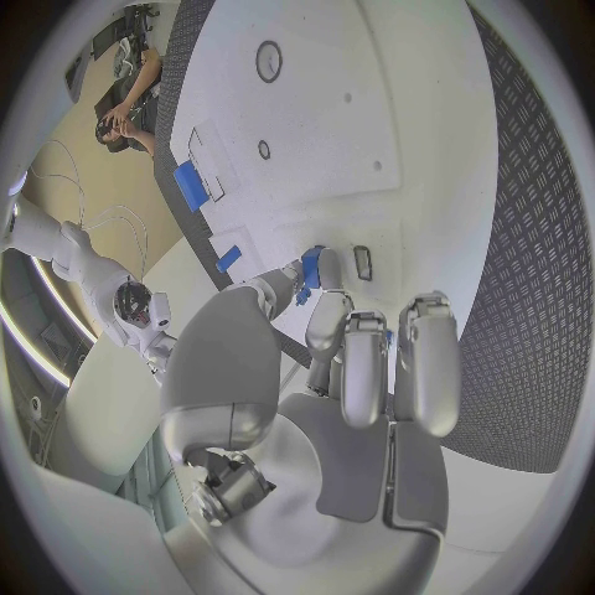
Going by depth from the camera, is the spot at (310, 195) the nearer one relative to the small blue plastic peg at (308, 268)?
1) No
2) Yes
2
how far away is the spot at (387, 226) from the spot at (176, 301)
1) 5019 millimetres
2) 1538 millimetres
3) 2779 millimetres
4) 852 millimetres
2
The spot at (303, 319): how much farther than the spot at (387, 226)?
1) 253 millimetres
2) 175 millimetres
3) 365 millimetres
2
